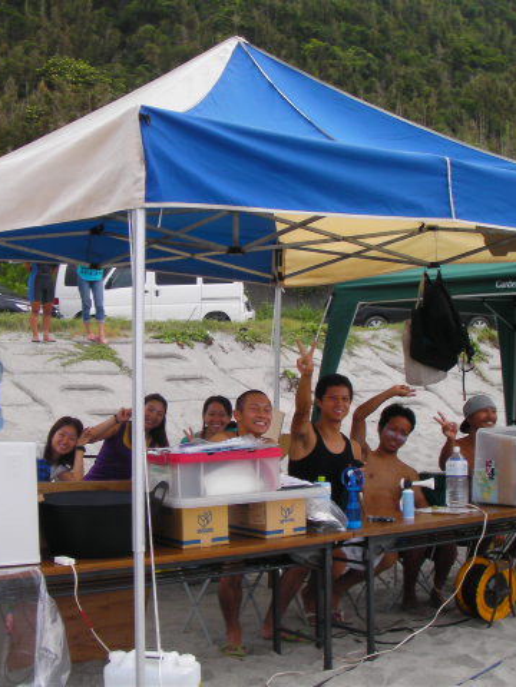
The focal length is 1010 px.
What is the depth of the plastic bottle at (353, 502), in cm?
448.2
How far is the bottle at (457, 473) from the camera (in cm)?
510.0
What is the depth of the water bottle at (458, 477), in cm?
510.0
